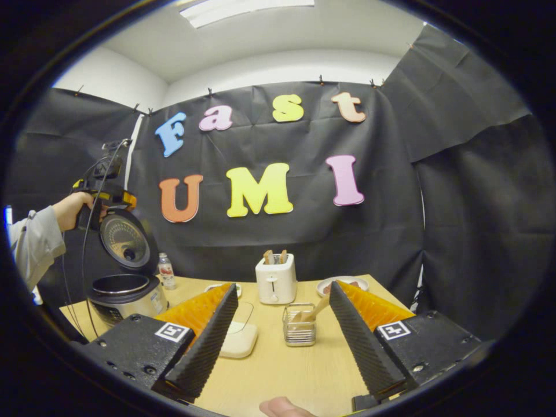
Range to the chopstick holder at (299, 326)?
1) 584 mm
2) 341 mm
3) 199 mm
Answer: 2) 341 mm
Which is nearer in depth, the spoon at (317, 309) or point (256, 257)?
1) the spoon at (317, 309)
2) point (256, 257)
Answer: 1) the spoon at (317, 309)
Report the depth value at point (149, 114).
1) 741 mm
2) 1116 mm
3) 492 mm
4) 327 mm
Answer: 2) 1116 mm
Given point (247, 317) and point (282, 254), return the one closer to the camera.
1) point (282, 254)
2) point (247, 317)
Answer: 2) point (247, 317)
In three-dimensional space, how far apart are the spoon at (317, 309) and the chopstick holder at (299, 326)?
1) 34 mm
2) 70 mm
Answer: 2) 70 mm
